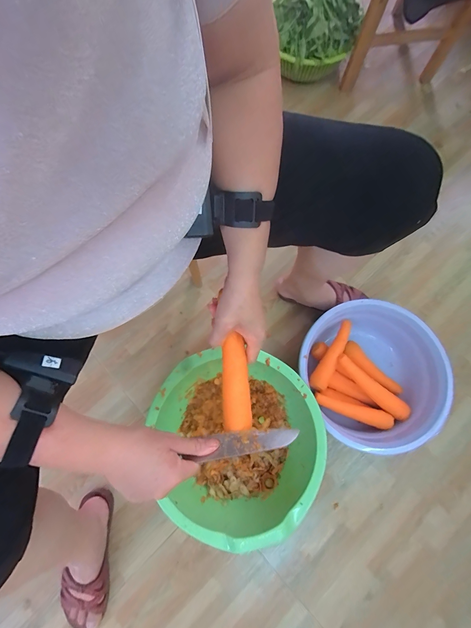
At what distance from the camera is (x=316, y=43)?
0.748 metres

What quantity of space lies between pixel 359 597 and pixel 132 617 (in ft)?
1.515

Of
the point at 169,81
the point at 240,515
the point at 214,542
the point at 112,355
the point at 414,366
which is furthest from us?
the point at 112,355

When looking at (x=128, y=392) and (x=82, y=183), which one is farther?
(x=128, y=392)

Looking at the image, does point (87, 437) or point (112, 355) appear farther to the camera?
point (112, 355)

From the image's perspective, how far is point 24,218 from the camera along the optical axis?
14.9 centimetres

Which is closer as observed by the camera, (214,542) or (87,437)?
(87,437)

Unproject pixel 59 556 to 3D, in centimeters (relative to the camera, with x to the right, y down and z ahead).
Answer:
(-25.5, 35.1, 40.9)

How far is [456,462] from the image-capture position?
645 millimetres

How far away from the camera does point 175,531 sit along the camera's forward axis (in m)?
0.622

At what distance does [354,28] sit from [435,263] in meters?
0.664

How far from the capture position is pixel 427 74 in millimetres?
818

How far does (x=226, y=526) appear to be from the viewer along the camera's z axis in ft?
1.717

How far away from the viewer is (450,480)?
63.4 cm

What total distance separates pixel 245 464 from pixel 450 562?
0.457m

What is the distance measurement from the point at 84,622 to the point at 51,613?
85 millimetres

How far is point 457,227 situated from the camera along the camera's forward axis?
0.712 metres

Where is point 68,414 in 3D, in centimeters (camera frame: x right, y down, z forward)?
(-16.7, 10.1, 28.5)

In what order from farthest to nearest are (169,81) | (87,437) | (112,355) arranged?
(112,355) → (87,437) → (169,81)

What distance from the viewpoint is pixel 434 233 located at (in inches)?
28.85

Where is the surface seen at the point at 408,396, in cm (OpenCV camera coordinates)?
(38.2, 18.3, 62.8)

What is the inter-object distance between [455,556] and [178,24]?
36.16 inches

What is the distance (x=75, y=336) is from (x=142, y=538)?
548 mm
